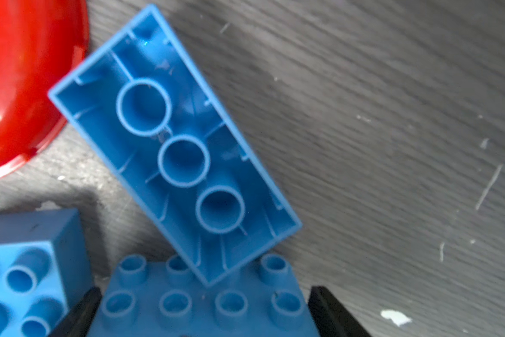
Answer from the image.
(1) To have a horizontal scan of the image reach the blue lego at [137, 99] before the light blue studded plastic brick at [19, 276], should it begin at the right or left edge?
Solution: right
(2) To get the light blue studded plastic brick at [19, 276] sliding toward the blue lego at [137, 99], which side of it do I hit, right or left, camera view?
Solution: left
